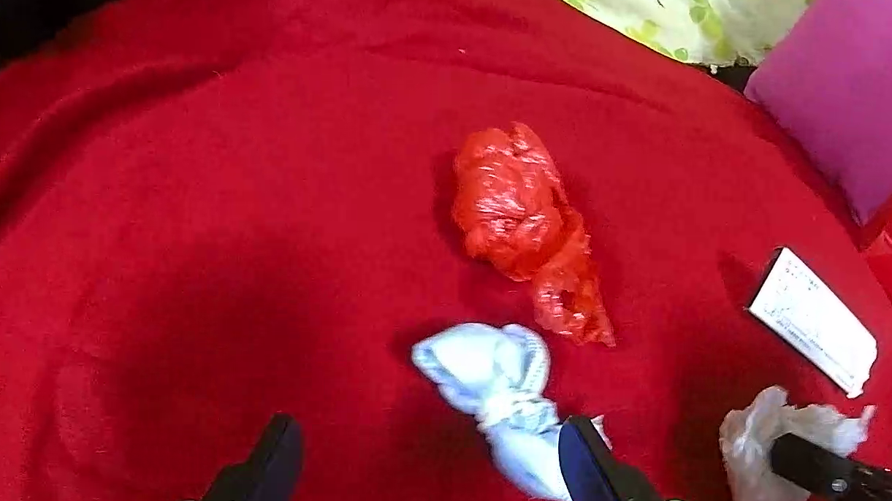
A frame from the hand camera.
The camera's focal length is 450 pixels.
1. If you faced the camera, which of your ears, left or right, would be nearer to the crumpled whitish tissue?
left
2. Tap the knotted pale blue wad on its left side, camera view. Does the knotted pale blue wad end up closer or farther, relative to the crumpled whitish tissue?
closer
